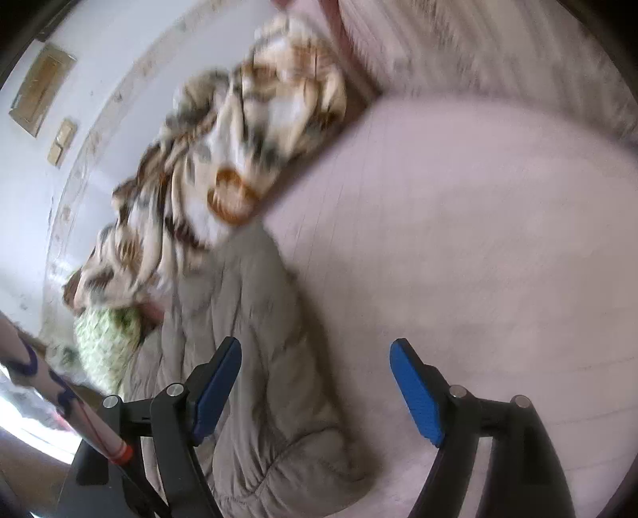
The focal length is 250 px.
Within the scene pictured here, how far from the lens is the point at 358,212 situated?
296 mm

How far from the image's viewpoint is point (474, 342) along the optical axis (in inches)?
5.63

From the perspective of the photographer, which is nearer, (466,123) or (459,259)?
(459,259)

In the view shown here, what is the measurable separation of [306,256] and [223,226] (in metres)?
0.257

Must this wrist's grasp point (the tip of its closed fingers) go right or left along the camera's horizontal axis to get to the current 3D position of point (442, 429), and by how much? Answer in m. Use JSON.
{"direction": "right", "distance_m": 0.037}

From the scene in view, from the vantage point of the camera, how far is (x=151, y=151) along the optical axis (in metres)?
0.466

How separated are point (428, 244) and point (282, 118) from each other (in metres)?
0.380

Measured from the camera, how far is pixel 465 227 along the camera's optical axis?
0.188 m

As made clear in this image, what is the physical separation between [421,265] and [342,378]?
0.401 feet

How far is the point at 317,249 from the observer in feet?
1.032

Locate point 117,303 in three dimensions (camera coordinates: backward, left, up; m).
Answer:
(-0.491, 0.527, -0.076)

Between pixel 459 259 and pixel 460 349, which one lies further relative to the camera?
pixel 459 259

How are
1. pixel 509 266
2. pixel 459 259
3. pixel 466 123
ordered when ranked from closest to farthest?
pixel 509 266 → pixel 459 259 → pixel 466 123

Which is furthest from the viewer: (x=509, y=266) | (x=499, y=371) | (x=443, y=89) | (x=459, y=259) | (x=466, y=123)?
(x=443, y=89)

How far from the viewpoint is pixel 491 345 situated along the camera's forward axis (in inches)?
5.22

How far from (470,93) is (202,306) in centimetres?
48.4

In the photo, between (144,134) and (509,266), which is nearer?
(509,266)

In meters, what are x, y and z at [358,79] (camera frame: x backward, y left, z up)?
(-0.412, -0.096, 0.439)

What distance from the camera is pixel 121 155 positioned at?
1.778ft

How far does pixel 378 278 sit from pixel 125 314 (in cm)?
67.2

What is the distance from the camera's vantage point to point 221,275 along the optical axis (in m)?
0.241

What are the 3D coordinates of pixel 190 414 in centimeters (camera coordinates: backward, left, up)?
(-6.1, 4.0, -4.4)

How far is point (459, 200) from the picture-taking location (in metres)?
0.203

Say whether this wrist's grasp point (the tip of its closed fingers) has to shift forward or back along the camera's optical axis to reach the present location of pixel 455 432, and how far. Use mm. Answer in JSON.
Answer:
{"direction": "back", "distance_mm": 79}

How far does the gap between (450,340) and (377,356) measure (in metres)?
0.062

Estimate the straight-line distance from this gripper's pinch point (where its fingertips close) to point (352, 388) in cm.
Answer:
9.0

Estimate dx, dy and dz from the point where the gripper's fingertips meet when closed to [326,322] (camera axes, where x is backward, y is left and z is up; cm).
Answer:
(-11.7, -1.0, -1.1)
